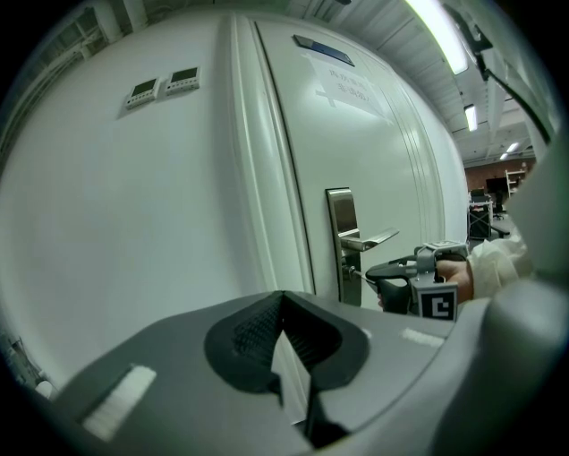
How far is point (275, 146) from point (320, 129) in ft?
0.440

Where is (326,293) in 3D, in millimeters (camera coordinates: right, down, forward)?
(98, 153, 291)

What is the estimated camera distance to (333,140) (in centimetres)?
28.7

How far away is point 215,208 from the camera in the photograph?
218 millimetres

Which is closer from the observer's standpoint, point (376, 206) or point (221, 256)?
point (221, 256)

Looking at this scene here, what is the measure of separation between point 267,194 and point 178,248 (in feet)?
0.615

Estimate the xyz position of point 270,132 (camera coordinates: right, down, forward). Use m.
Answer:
(-0.027, -0.193, 0.237)

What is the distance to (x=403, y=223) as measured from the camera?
15.06 inches

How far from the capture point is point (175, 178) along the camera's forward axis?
0.195 meters

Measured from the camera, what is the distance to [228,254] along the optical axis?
0.744ft

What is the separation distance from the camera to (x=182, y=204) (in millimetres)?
202

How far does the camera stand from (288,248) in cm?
25.3

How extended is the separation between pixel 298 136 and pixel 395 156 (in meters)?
0.386

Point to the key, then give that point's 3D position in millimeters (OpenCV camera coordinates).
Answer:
[354, 271], at (172, 107, 301)

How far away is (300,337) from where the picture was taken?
0.082 meters

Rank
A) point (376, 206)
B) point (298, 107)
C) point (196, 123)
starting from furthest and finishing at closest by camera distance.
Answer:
point (376, 206) → point (298, 107) → point (196, 123)

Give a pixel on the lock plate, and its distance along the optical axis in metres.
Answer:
(340, 214), 0.284 metres

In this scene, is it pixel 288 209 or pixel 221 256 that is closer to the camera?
pixel 221 256

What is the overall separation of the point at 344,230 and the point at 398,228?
25.7 cm
